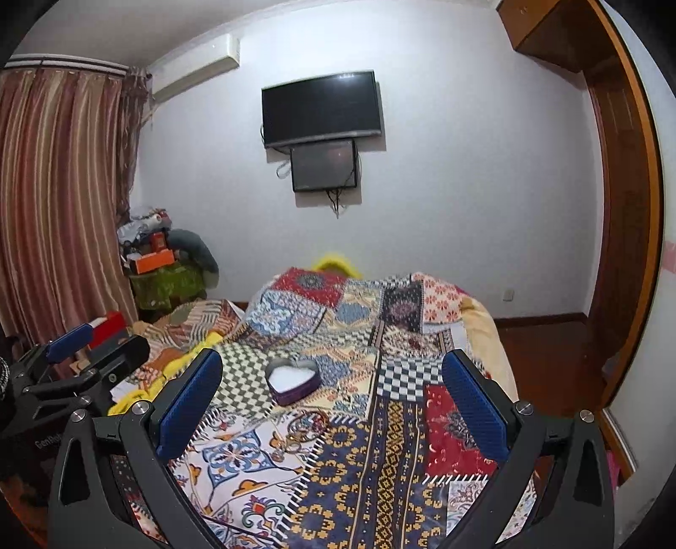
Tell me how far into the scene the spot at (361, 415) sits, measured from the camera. 35.9 centimeters
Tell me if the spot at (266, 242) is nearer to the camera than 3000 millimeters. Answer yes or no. yes
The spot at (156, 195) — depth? 181.6 centimeters
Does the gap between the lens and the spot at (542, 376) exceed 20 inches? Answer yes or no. yes
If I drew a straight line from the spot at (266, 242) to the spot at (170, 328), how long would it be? 89.3 centimeters
